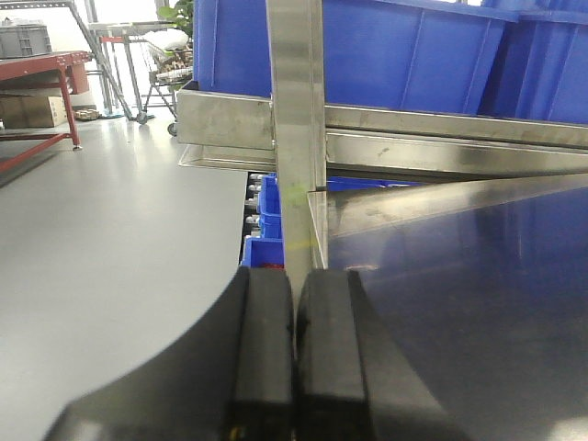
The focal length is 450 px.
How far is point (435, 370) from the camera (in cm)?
27.4
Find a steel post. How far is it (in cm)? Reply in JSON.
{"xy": [299, 120], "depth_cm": 54.9}
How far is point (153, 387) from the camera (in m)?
0.069
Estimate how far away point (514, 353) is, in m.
0.287
